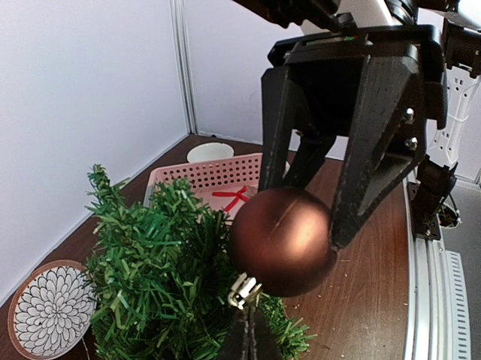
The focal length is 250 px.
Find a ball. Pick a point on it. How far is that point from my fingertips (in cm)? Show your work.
Where the fingertips would meet: pixel (250, 318), depth ≈ 9.3 cm
Ball: pixel (279, 230), depth ≈ 9.1 cm
Ahead = object depth − fingertip depth = 9.1 − 9.3 = -0.2 cm
Right of the fingertips ≈ 1.1 cm
Down from the fingertips ≈ -3.7 cm
Total distance = √(ahead² + right² + down²) = √((-0.2)² + 1.1² + (-3.7)²) = 3.9 cm
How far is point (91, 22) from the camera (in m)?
0.441
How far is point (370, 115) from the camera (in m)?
0.087
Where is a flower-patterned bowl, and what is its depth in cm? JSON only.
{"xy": [52, 307], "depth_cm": 33.1}
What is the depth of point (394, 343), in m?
0.285
